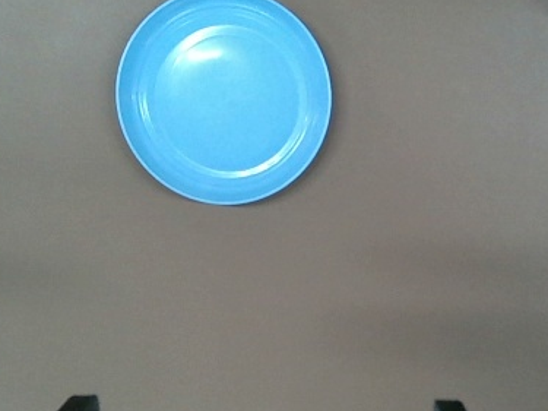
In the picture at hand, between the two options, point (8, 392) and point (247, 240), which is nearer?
point (247, 240)

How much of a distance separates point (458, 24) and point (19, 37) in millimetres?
416

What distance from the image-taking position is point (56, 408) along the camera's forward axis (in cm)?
61.8

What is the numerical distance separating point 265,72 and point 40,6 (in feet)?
0.719

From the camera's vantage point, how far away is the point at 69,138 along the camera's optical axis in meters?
0.563

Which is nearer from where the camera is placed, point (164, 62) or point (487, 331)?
point (164, 62)

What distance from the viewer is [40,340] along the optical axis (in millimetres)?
604

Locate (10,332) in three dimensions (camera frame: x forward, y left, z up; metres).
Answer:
(0.604, 0.273, -0.133)

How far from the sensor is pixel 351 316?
0.585m

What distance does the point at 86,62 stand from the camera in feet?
1.802

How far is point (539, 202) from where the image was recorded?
555mm

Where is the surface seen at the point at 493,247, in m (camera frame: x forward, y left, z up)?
(0.566, -0.225, -0.043)

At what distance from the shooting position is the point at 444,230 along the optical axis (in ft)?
1.852

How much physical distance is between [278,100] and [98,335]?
12.08 inches

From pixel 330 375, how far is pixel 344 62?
323 millimetres

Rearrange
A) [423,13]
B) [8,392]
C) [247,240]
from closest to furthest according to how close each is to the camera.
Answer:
[423,13], [247,240], [8,392]

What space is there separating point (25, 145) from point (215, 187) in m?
0.191

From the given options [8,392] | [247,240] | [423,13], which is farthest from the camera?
[8,392]

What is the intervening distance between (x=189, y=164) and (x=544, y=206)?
35.8 centimetres

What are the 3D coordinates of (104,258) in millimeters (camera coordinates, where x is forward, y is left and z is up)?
(584, 171, -53)

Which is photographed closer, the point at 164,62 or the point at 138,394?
the point at 164,62

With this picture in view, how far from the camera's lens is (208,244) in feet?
1.895

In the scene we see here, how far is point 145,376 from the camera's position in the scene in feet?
1.992
